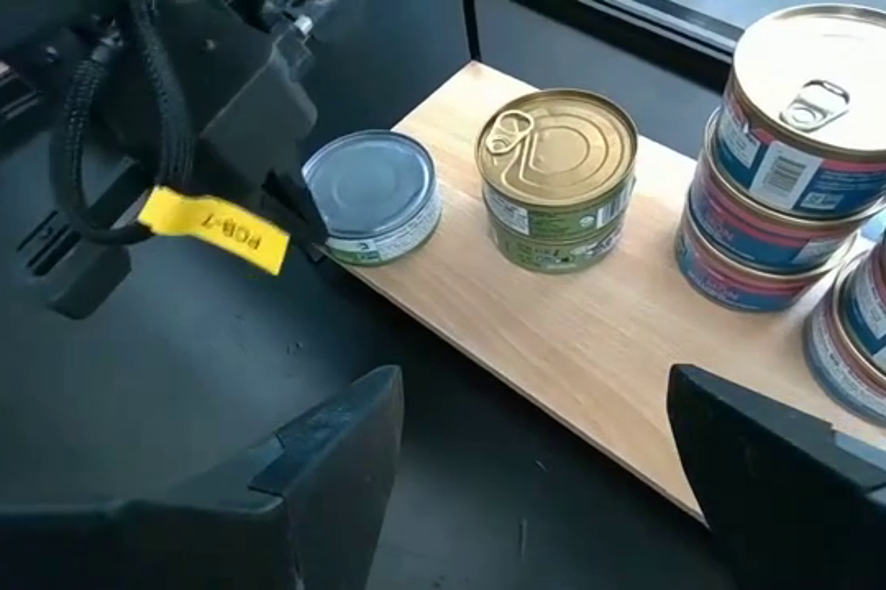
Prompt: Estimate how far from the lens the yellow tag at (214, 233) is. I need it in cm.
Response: roughly 21.2 cm

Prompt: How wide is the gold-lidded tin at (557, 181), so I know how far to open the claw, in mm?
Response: roughly 80 mm

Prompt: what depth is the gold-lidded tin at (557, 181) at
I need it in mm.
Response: roughly 270 mm

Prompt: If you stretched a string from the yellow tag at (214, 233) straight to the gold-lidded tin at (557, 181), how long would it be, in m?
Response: roughly 0.158 m

